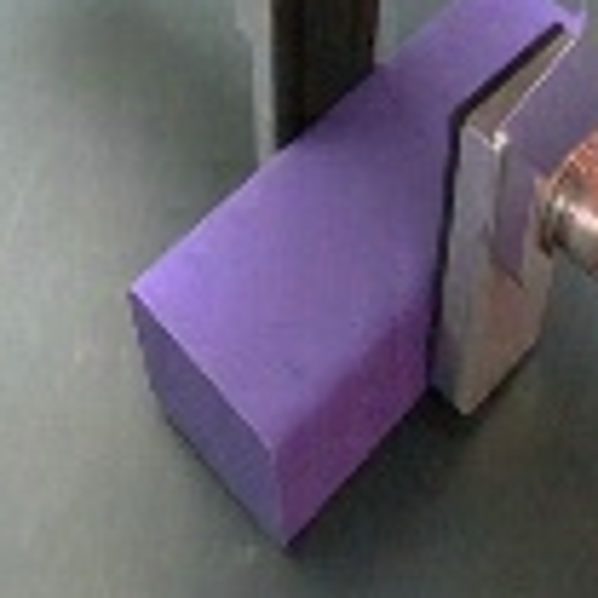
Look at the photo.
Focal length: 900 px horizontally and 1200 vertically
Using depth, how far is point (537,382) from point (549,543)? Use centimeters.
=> 2.3
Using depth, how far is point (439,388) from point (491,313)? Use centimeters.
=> 1.4
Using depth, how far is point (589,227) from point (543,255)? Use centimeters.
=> 1.1
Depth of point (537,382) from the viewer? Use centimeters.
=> 14.3
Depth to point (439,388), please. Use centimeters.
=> 14.2
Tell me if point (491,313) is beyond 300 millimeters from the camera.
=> nope
